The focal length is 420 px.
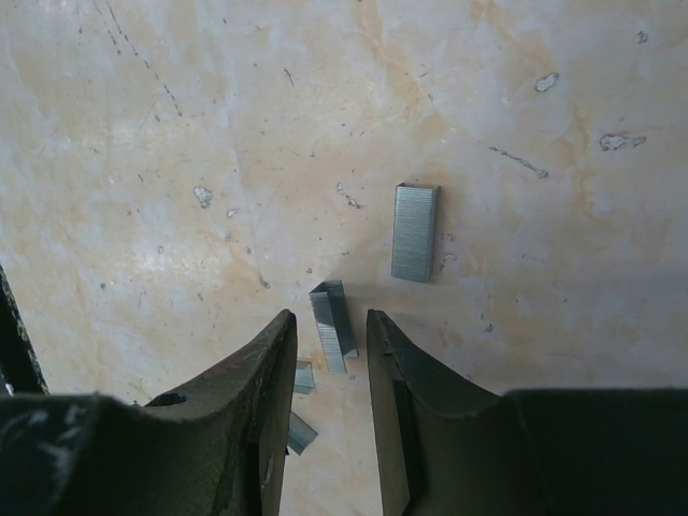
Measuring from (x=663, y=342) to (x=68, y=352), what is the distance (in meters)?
0.293

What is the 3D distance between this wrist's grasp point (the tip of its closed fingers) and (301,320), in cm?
2.9

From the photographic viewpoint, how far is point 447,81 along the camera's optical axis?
0.124 m

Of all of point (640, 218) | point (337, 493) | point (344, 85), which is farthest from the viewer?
point (337, 493)

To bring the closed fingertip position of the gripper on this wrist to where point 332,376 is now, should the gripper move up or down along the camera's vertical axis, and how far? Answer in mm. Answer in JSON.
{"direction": "down", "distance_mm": 28}

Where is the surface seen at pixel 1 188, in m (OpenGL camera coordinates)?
(-0.185, 0.040, -0.226)

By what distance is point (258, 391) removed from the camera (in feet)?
0.267

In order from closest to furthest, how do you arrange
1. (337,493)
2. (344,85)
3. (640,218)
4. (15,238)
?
(640,218)
(344,85)
(337,493)
(15,238)

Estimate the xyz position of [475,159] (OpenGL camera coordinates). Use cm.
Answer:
(4.0, 3.1, -12.8)

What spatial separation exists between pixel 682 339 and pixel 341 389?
119 millimetres

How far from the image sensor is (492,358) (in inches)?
5.79

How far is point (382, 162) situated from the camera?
0.140 m

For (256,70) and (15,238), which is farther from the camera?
(15,238)

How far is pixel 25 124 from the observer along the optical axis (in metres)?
0.202

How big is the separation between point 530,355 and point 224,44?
15.1cm

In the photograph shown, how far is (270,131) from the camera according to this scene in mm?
152

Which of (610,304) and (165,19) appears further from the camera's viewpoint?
(165,19)

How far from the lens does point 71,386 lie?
0.263 meters

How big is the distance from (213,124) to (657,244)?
5.99 inches

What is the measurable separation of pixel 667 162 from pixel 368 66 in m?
0.088

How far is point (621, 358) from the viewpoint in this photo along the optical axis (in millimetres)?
130

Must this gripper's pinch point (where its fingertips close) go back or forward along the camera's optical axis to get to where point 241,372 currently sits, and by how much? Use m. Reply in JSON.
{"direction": "back", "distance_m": 0.060}

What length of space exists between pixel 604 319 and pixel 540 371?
2.7cm

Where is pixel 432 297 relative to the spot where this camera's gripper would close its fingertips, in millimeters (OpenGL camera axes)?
(35, 8, 1)

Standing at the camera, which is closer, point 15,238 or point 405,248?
point 405,248

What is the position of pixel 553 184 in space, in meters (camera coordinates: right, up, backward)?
(0.061, 0.023, -0.122)

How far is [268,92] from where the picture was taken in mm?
148
